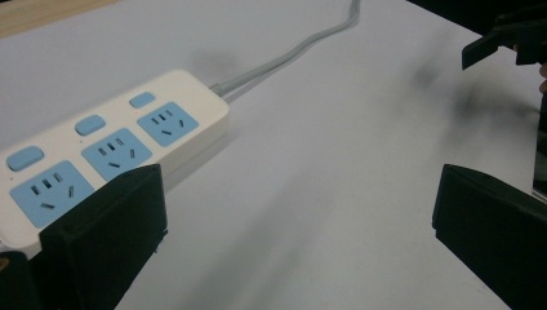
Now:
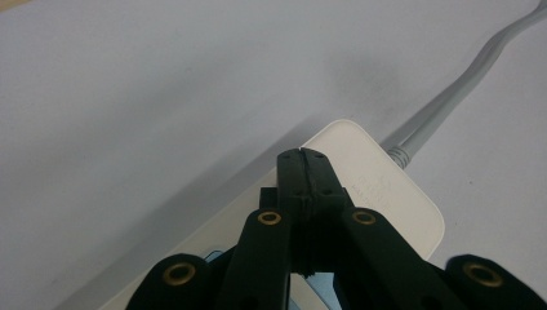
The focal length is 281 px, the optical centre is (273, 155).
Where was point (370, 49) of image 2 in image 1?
[219, 48]
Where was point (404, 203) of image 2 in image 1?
[204, 100]
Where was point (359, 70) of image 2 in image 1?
[210, 58]
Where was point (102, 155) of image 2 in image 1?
[46, 101]
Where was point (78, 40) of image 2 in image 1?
[36, 51]
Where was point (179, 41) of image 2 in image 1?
[98, 50]
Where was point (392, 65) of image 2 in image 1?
[233, 55]
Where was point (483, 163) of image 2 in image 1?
[287, 100]
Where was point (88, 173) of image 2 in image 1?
[37, 108]
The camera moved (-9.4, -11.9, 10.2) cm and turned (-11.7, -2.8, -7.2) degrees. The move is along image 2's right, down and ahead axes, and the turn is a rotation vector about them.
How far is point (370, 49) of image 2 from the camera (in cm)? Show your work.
Same point in image 1: (219, 48)
Lens distortion: small
Corrected for the turn = (219, 48) rotated by (11.7, 2.8, 7.2) degrees = (247, -29)
Shift in x = 247 - 370 = -123 px
Pixels from centre = 247 - 273 = -26 px
Depth = (focal length × move right - pixels from centre × move ahead) / shift = (281 × (-9.4) - (-26) × 10.2) / (-123) = (-2641.4 - (-265.2)) / (-123) = -2376.2 / (-123) = 19.3 cm
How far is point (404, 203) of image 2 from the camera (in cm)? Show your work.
Same point in image 1: (204, 100)
Lens distortion: small
Corrected for the turn = (204, 100) rotated by (11.7, 2.8, 7.2) degrees = (226, 30)
Shift in x = 226 - 404 = -178 px
Pixels from centre = 226 - 273 = -47 px
Depth = (focal length × move right - pixels from centre × move ahead) / shift = (281 × (-9.4) - (-47) × 10.2) / (-178) = (-2641.4 - (-479.4)) / (-178) = -2162 / (-178) = 12.1 cm
